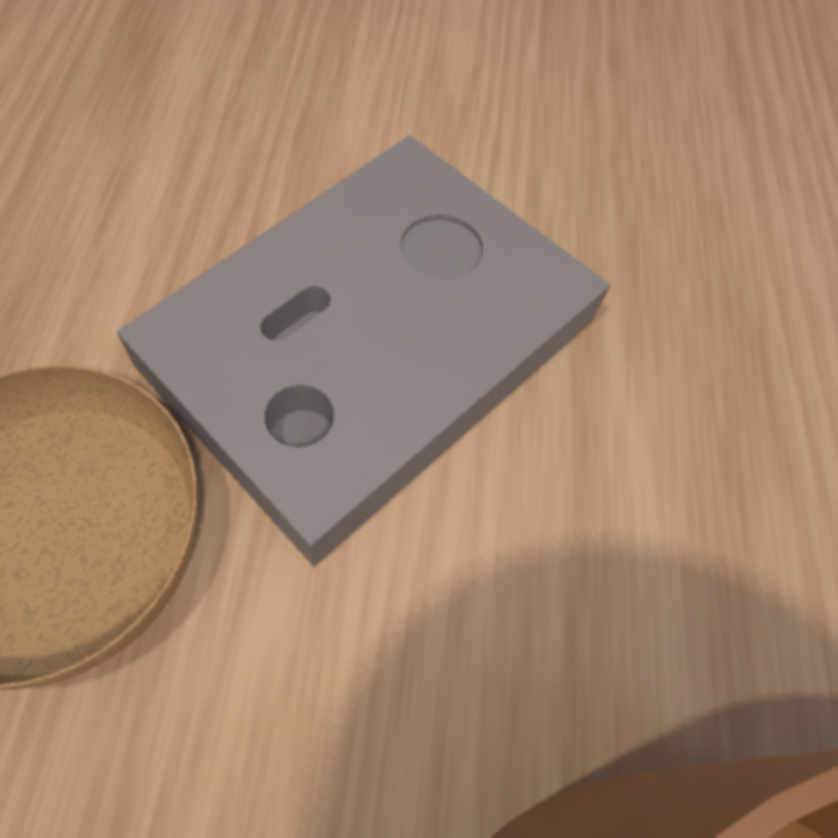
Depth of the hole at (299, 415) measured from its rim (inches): 0.9
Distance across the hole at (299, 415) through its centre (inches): 1.1
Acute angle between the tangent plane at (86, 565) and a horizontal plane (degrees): 0
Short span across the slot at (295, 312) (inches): 0.6
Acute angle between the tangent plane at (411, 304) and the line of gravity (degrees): 90
